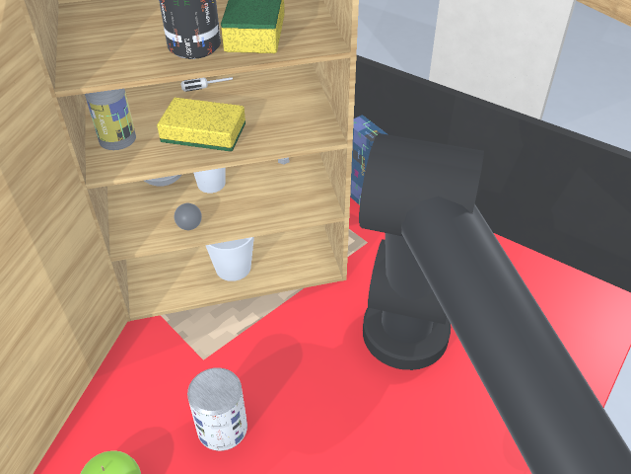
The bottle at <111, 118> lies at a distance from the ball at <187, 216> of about 19 centimetres.
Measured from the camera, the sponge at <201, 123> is 96 centimetres away.
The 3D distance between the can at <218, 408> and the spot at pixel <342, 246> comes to 37 centimetres.
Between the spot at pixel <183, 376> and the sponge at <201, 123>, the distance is 40 centimetres.
